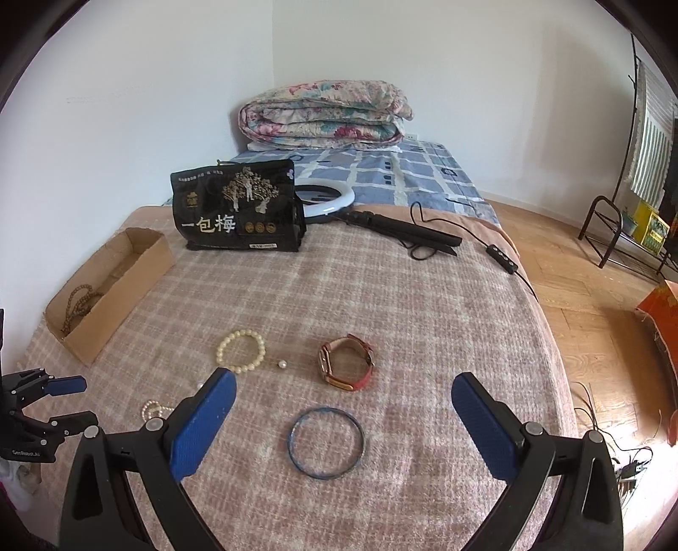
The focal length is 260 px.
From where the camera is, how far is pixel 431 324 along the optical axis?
0.995 feet

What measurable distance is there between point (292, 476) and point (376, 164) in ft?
2.943

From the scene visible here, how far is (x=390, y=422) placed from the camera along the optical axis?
8.70 inches

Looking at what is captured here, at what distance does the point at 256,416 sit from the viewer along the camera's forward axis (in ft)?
0.732

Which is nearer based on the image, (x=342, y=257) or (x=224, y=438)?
(x=224, y=438)

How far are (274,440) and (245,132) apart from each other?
1185 millimetres

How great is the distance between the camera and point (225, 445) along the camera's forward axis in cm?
19.8

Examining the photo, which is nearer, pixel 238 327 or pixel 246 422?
pixel 246 422

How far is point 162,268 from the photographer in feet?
1.212

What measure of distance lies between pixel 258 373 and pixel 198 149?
0.952 m

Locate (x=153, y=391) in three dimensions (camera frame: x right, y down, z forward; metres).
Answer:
(-0.218, 0.113, 0.228)

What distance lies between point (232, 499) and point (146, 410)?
5.58 inches

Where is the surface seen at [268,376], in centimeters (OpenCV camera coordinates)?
(-7.6, 8.5, 25.4)

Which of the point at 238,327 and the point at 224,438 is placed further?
the point at 238,327

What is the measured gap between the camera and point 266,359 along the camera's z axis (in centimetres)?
27.1

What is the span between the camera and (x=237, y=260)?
399 mm

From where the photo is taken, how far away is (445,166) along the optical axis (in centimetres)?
89.7
